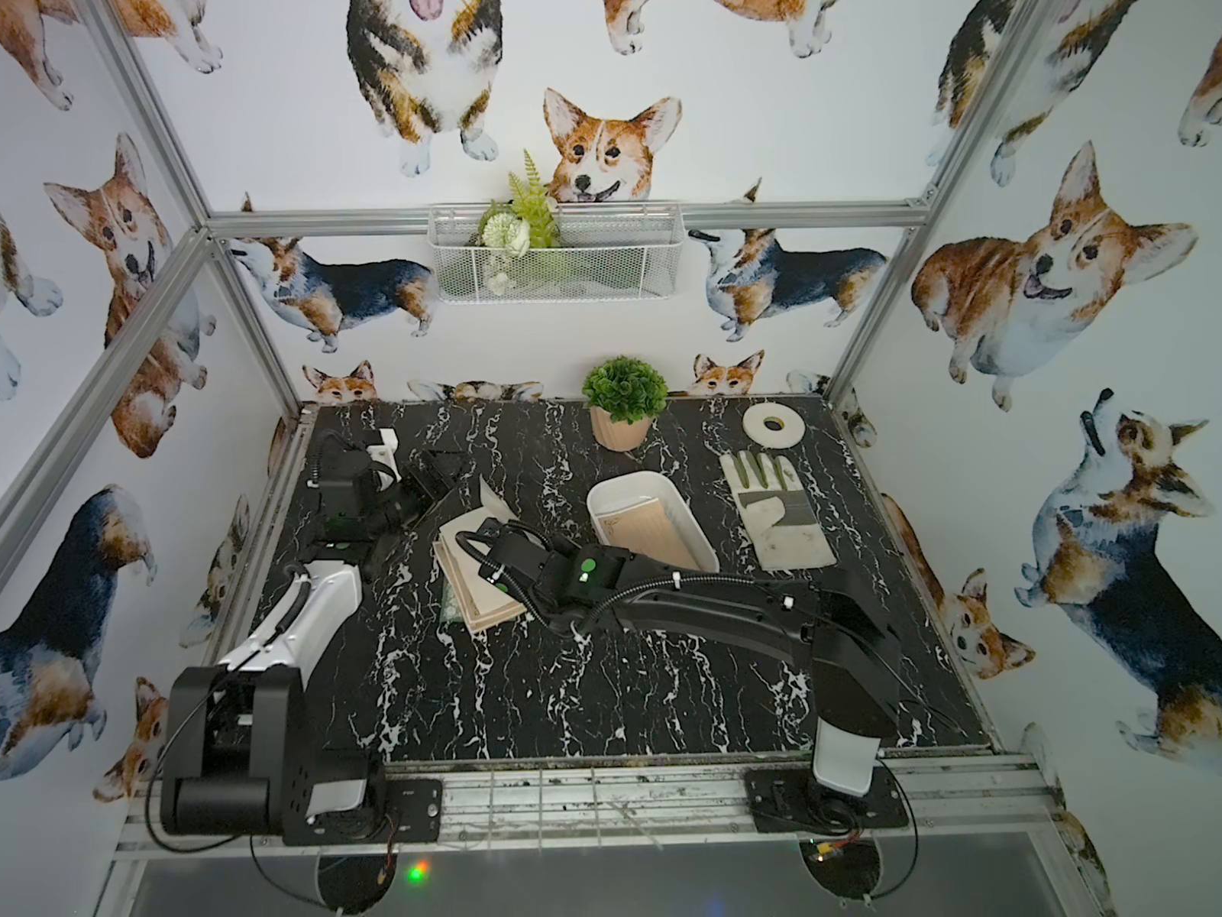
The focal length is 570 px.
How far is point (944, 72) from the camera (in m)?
0.814
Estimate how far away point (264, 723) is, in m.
0.428
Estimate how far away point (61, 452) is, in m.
0.618
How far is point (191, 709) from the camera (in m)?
0.428
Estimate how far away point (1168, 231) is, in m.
0.618
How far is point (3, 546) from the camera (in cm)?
54.6
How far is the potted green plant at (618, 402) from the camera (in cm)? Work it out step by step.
True span ≈ 15.1 cm
Opposite edges: (582, 384), (655, 420)
Span in the image = √((655 − 582)² + (420 − 384)²) = 81 px
Distance = focal length × true span ÷ span in the image = 570 × 15.1 ÷ 81 = 106.3 cm
